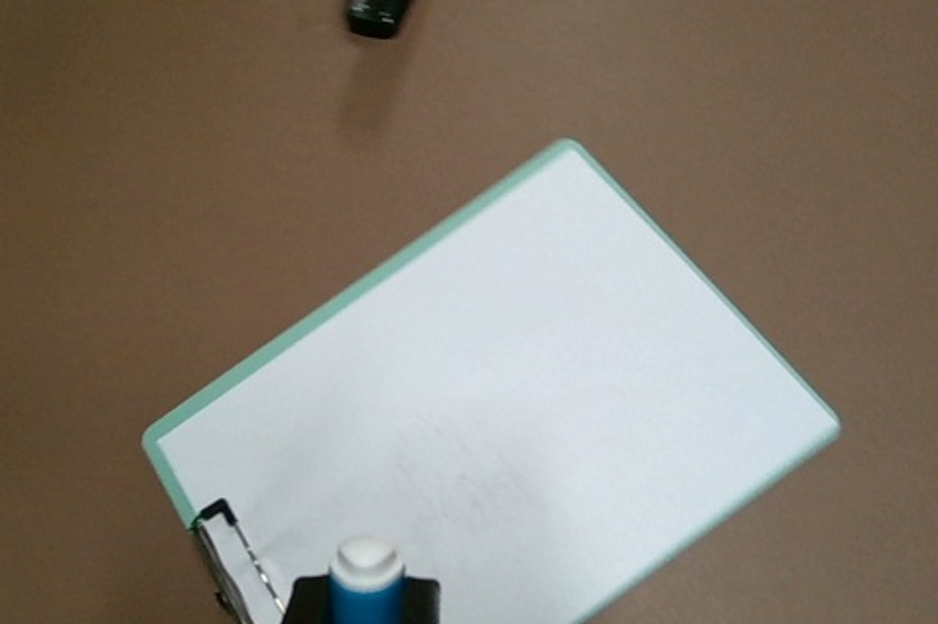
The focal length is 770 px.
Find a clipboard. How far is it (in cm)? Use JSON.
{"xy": [531, 402], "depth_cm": 40.7}
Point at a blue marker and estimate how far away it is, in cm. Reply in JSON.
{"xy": [365, 573], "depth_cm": 13.9}
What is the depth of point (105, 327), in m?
0.470
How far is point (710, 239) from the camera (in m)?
0.422
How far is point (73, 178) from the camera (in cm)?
51.3
